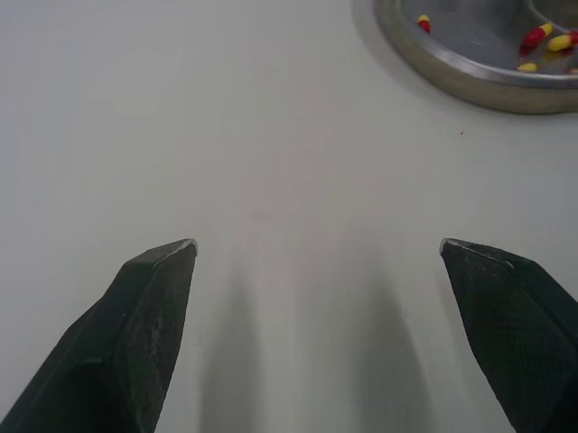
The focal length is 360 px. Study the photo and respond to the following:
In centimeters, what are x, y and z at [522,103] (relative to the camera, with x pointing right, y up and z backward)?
(10.6, 5.3, -16.3)

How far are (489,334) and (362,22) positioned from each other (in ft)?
0.669

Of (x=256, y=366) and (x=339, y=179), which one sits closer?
(x=256, y=366)

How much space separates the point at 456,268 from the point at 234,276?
7.8 centimetres

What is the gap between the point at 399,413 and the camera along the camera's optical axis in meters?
0.109

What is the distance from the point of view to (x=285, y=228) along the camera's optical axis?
146 millimetres

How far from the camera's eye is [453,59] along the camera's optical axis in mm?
169

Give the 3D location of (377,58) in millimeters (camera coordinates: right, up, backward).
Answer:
(48, 89, -198)

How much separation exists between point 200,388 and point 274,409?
2.5cm

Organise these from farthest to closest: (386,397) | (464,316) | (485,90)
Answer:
(485,90), (386,397), (464,316)

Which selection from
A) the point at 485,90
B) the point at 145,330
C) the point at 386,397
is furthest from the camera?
the point at 485,90

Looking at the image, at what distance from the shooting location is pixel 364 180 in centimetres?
15.7

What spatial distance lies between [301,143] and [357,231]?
53 mm

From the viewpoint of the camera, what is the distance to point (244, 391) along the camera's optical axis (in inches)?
4.51

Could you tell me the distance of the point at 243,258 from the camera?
14.0cm

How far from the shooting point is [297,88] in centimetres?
19.0

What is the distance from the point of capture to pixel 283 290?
13.2 cm

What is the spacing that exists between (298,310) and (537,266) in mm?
77

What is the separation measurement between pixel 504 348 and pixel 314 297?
2.68 inches

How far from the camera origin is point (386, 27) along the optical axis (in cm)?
19.9

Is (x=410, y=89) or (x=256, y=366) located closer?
(x=256, y=366)

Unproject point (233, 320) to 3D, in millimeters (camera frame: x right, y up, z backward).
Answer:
(-21, -37, -127)

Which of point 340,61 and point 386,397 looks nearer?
point 386,397
